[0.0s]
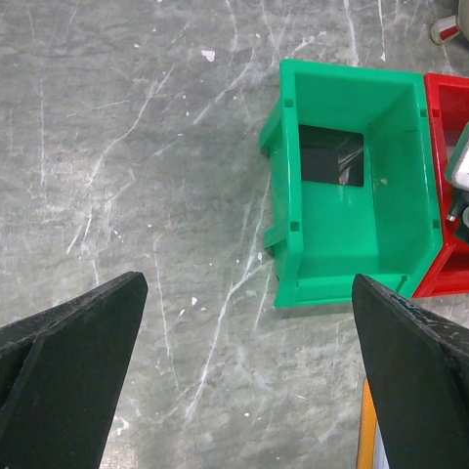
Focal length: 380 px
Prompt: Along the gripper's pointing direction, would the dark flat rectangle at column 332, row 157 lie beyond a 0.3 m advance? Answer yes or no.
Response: no

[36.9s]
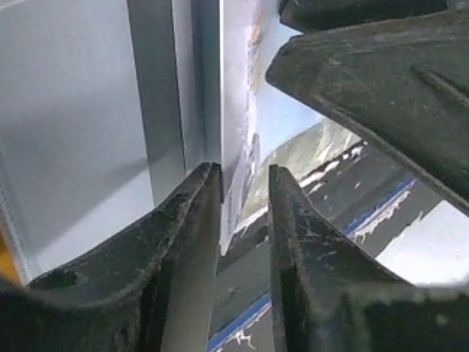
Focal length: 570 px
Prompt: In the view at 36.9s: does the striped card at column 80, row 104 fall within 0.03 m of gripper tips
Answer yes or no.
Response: no

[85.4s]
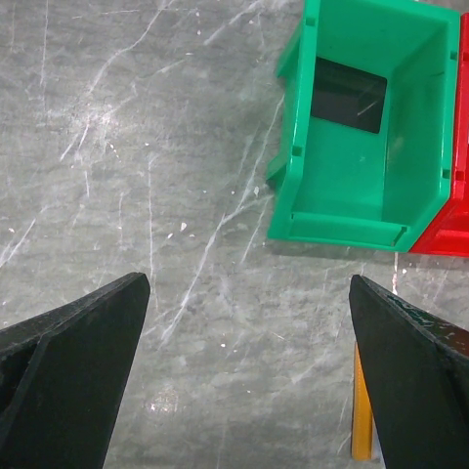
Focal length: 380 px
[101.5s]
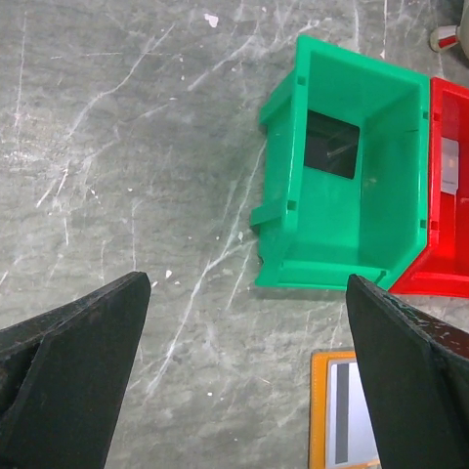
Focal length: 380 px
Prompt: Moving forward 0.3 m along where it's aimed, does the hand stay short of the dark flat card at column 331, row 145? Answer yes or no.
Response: no

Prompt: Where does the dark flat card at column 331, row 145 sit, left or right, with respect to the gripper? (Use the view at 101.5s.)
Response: To reach the dark flat card at column 331, row 145, the hand has to go right.

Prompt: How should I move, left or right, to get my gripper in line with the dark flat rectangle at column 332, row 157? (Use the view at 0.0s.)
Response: The side of the gripper that the dark flat rectangle at column 332, row 157 is on is the right.

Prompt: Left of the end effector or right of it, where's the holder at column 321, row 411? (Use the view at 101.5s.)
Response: The holder at column 321, row 411 lies to the gripper's right.

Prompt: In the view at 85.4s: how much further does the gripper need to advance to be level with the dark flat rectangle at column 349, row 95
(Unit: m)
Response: Projected onto the approach axis, the distance from the fingertips to the dark flat rectangle at column 349, row 95 comes to 0.235 m.

